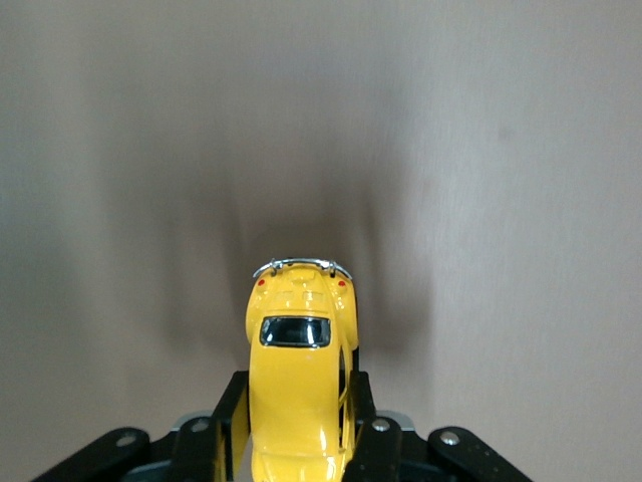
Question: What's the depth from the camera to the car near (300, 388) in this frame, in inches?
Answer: The camera is 5.5 in from the car near (300, 388).

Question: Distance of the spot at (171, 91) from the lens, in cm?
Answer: It's roughly 15.7 cm from the lens.

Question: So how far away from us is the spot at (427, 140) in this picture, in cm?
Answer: Looks like 15.2 cm.

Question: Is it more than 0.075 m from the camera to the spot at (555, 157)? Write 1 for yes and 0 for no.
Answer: 1

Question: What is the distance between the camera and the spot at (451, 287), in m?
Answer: I'd estimate 0.162 m.

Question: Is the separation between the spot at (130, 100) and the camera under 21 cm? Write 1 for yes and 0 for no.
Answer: 1

